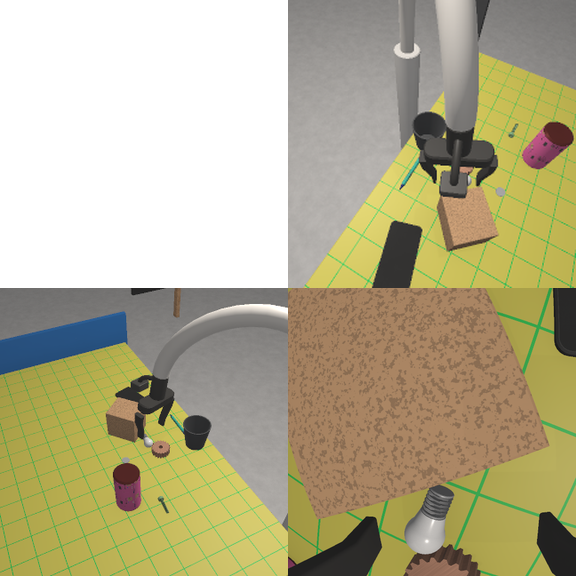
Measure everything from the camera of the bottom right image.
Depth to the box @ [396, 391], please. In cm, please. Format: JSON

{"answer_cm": 6.7}

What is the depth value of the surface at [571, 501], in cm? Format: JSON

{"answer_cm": 13.6}

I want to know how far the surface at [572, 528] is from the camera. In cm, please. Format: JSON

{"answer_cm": 13.6}

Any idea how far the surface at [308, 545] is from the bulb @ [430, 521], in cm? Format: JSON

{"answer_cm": 15.2}

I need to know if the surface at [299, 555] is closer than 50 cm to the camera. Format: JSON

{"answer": true}

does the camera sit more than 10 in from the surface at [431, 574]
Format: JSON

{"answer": false}

